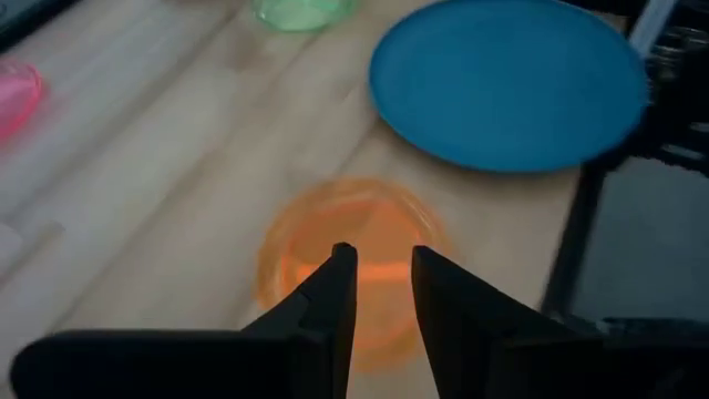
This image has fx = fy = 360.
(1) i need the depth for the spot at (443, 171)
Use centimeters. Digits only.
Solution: 32.0
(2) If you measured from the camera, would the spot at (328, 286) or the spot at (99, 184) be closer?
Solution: spot at (328, 286)
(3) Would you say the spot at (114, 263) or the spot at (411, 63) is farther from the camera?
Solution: spot at (411, 63)
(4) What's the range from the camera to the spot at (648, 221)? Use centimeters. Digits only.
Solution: 28.7
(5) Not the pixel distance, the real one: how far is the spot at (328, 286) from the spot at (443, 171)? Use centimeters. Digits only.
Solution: 26.1
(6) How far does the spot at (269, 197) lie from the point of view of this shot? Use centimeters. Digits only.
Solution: 31.3
